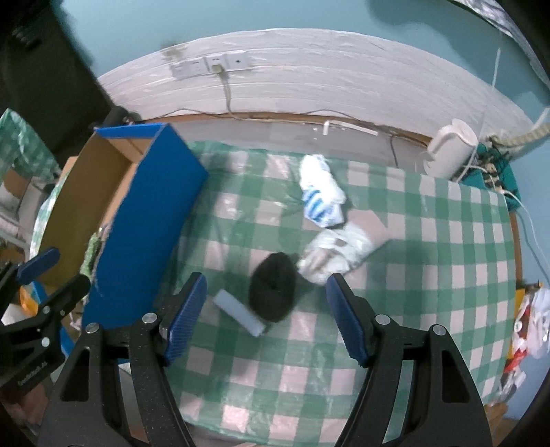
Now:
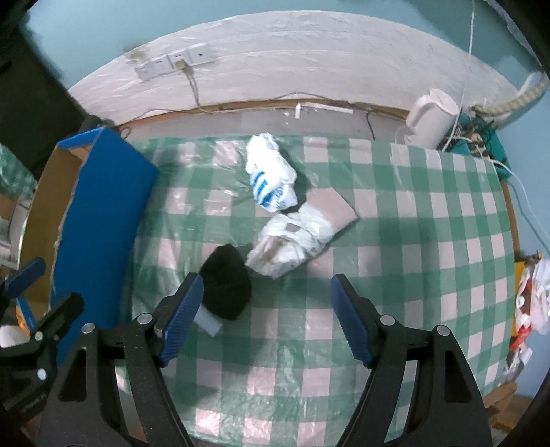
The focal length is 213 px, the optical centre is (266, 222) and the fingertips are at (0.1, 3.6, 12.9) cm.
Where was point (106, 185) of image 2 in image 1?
[161, 182]
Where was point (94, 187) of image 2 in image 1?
[149, 182]
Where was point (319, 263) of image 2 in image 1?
[355, 275]
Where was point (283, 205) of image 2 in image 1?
[332, 222]
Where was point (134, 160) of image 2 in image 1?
[189, 161]
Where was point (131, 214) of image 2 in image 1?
[177, 213]
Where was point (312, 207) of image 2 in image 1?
[356, 226]
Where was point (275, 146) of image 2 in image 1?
[327, 168]
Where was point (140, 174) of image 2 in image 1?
[192, 175]
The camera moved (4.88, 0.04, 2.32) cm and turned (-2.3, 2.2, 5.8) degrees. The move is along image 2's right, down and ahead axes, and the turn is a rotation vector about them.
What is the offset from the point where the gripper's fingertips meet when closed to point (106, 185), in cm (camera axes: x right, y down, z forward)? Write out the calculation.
In image 1: (161, 182)
Lens distortion: too large to triangulate
Depth by eye: about 18.4 cm
Right of the camera: about -17.8 cm
Down from the camera: about -4.1 cm
Offset = (right, down, depth) - fingertips = (-17.8, -4.1, 18.4) - (0.1, 3.6, 12.9) = (-17.9, -7.7, 5.5) cm
Would closing now pinch that exact spot? no
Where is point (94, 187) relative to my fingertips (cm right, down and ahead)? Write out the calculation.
In image 1: (149, 182)
Lens distortion: too large to triangulate
Depth by eye: about 16.9 cm
Right of the camera: about -18.3 cm
Down from the camera: about -3.8 cm
Offset = (right, down, depth) - fingertips = (-18.3, -3.8, 16.9) - (0.1, 3.6, 12.9) = (-18.4, -7.4, 4.0) cm
Would closing now pinch that exact spot? no
